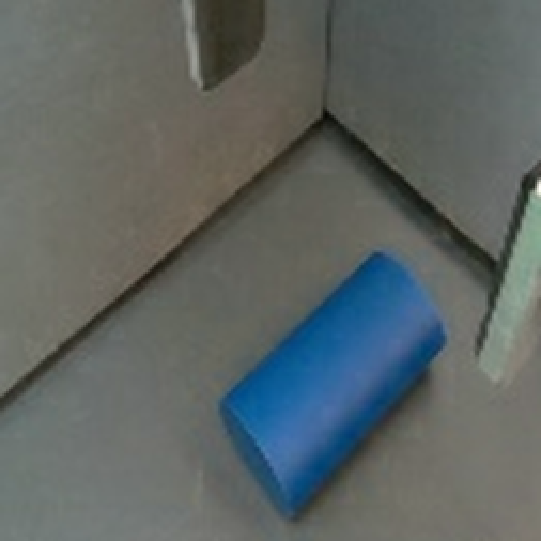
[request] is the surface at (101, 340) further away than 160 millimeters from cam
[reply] yes
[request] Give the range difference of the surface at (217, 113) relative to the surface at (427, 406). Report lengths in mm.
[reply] It's 59 millimeters farther away.
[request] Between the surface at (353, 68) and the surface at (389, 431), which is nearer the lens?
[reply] The nearer one is the surface at (389, 431).
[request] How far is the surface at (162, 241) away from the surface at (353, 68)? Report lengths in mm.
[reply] I get 142 millimeters.
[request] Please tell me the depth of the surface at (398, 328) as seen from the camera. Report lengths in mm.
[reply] Maybe 300 millimeters.
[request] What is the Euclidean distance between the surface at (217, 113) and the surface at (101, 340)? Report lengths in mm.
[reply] About 115 millimeters, straight-line.
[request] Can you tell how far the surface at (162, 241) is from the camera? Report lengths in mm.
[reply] 361 millimeters from the camera.
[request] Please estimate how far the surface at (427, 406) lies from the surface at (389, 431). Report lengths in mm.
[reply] 22 millimeters or so.
